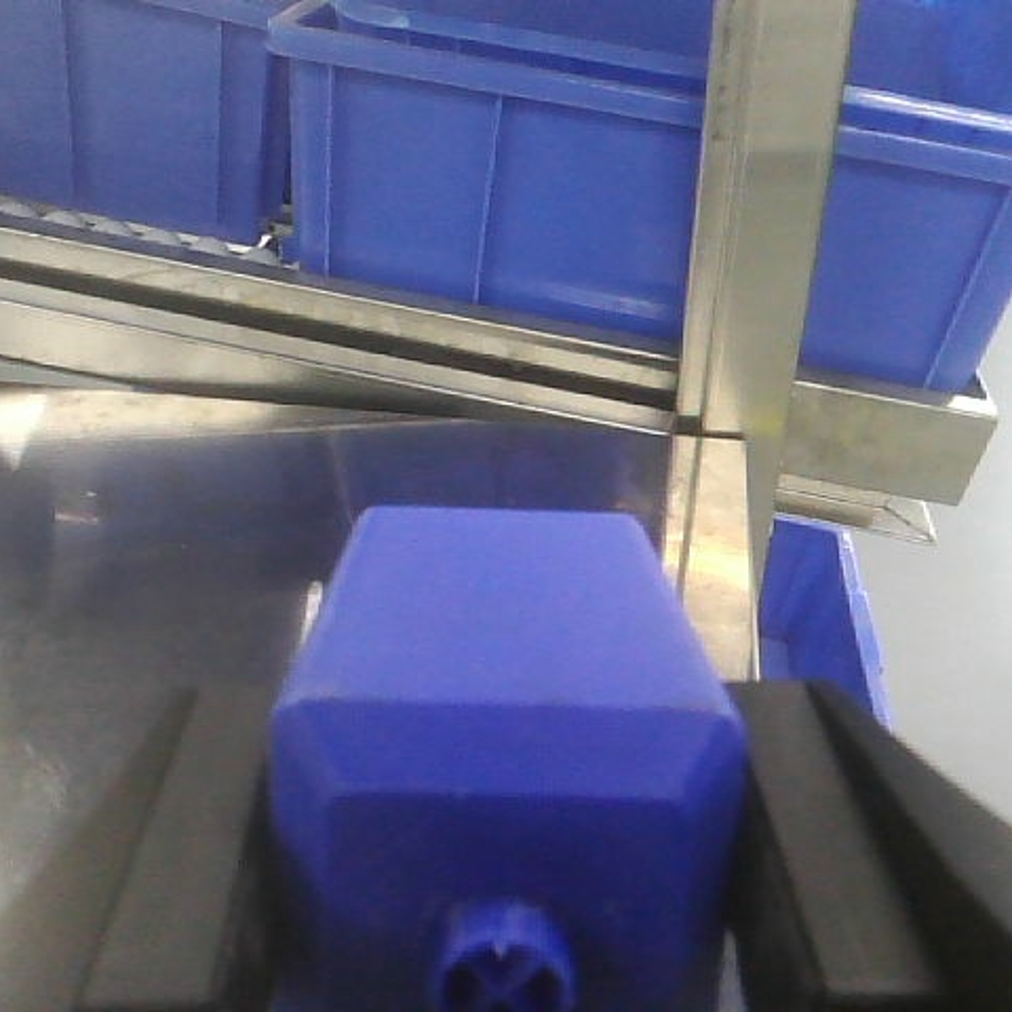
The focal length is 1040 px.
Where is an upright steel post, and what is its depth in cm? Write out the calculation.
Location: (755, 254)
Edge pixels: (683, 323), (800, 341)
Span in the image = sqrt((800 - 683)^2 + (341 - 323)^2) = 118 px
Real span ≈ 6.6 cm
Distance = focal length * real span / span in the image = 1040 * 6.6 / 118 = 58.2 cm
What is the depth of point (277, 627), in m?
0.473
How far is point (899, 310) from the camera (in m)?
0.643
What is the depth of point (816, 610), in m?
1.176
